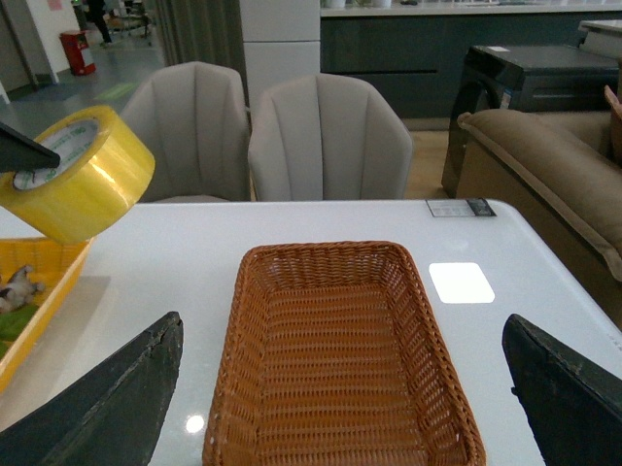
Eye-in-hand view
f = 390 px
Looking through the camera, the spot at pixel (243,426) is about 15.2 in away.
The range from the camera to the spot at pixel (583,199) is 39.6 in.
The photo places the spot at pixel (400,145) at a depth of 41.2 in.
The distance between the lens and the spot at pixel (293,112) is 43.6 in.
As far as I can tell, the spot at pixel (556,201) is 42.4 in from the camera.
